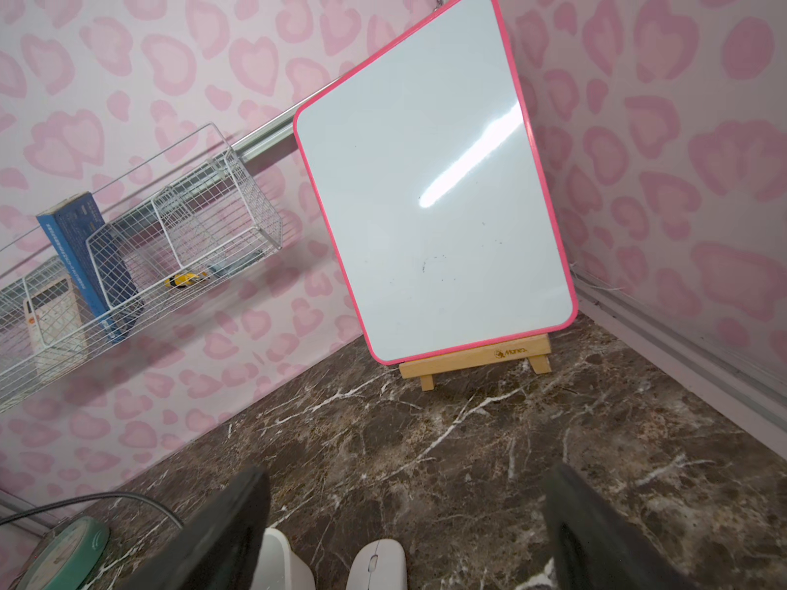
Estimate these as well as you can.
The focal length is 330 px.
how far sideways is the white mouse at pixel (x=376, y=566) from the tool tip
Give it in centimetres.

About 2.4 cm to the left, I think.

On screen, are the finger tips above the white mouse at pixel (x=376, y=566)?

Yes.

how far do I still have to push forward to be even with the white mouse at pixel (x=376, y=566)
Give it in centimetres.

10.7 cm.

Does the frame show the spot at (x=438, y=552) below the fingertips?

Yes.

